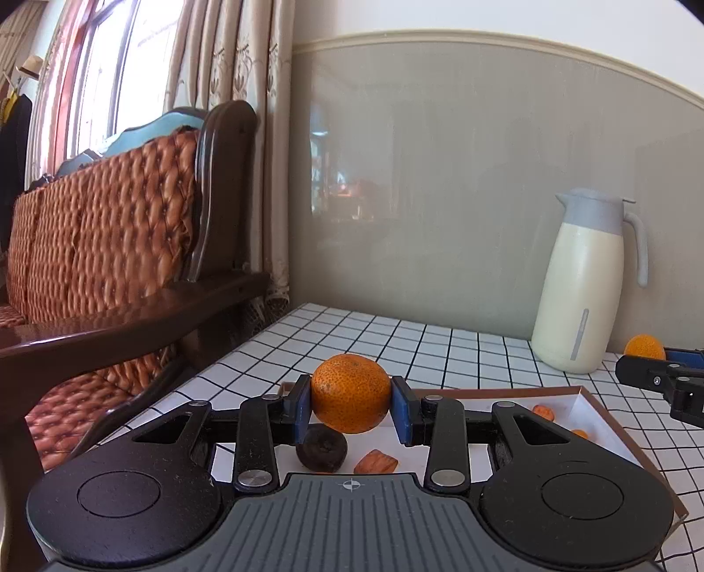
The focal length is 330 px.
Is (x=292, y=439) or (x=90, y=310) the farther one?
(x=90, y=310)

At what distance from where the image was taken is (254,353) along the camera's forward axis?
44.6 cm

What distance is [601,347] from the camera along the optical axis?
39.2cm

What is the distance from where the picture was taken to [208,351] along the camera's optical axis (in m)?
0.523

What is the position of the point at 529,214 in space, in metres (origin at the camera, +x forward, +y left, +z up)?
(0.503, -0.310, 0.154)

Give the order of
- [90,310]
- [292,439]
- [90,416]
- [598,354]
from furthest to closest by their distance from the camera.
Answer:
[90,310] → [90,416] → [598,354] → [292,439]

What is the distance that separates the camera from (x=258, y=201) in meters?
0.608

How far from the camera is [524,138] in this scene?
46.6 centimetres

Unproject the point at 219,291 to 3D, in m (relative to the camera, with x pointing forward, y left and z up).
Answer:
(0.487, 0.206, 0.017)

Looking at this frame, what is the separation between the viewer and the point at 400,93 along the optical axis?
0.516 metres

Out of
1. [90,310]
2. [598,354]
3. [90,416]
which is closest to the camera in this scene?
[598,354]

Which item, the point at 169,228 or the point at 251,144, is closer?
the point at 169,228

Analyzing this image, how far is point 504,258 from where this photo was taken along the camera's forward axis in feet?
1.775

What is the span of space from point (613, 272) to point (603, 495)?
462 mm

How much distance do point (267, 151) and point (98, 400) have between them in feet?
2.013

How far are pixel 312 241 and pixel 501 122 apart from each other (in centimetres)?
43.6

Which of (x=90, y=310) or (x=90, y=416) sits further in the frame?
(x=90, y=310)

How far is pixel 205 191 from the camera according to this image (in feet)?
1.652

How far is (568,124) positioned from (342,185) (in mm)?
448

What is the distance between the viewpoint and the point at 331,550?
0.138 ft

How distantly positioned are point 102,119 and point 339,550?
5.389 feet

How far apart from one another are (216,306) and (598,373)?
2.008ft

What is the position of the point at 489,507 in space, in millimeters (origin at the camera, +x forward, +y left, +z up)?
(49, -26, -39)
